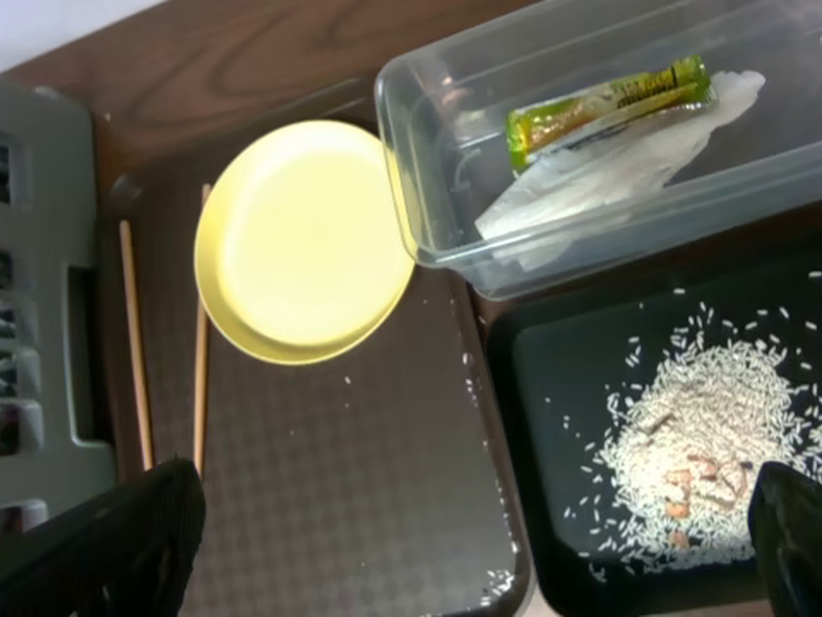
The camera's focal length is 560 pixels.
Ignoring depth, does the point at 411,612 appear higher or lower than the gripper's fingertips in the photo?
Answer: In the photo, the point at 411,612 appears lower than the gripper's fingertips.
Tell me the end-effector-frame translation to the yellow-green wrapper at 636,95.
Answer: Move 10.6 cm to the right, 4.6 cm up and 31.2 cm forward.
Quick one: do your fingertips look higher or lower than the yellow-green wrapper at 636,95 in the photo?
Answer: In the photo, the fingertips appear lower than the yellow-green wrapper at 636,95.
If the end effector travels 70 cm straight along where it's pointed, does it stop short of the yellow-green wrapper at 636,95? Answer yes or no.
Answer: no
